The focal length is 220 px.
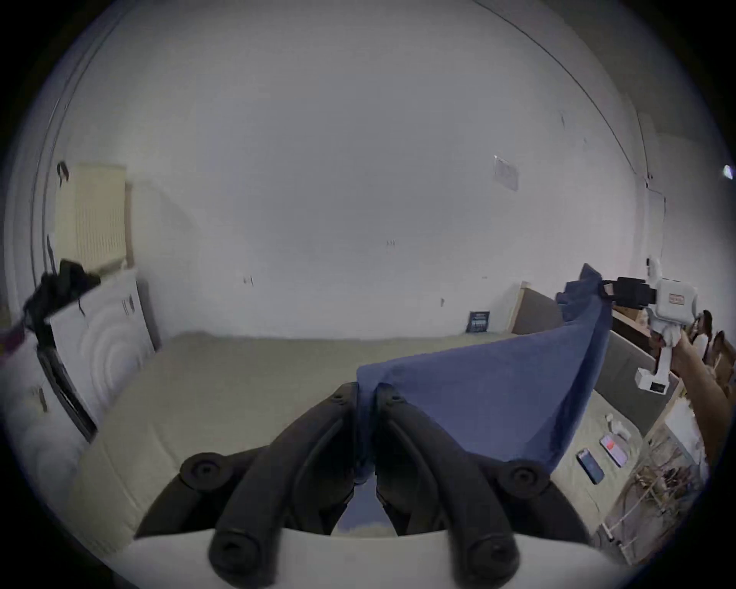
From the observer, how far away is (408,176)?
882 mm

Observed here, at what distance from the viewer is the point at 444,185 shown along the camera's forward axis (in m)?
0.929

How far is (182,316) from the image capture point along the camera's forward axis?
85.3 cm

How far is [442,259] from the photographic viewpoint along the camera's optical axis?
3.482ft

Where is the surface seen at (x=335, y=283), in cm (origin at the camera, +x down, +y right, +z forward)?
(-5.3, -14.8, 98.4)

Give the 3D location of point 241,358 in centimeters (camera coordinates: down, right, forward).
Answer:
(26.0, -52.4, 77.9)

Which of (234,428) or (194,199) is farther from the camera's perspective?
(194,199)

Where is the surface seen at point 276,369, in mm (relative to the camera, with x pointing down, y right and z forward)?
(285, -355, 759)

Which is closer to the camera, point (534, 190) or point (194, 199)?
point (194, 199)

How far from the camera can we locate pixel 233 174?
71.2cm

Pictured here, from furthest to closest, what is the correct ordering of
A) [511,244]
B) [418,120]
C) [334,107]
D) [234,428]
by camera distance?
1. [511,244]
2. [418,120]
3. [334,107]
4. [234,428]

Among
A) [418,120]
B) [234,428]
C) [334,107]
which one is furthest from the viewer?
[418,120]

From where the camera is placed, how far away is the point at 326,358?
2.887ft

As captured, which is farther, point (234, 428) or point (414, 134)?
point (414, 134)

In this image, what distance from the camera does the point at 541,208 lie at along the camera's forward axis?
43.18 inches

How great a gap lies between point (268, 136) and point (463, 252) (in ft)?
3.585

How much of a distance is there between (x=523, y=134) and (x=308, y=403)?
1827mm

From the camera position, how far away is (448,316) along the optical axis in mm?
1189

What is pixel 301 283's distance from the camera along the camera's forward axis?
94.9 cm

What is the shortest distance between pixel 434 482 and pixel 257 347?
0.996m

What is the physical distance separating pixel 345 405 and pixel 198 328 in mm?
1192

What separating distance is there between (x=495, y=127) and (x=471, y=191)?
1.551 ft

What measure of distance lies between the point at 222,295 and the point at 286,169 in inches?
25.13
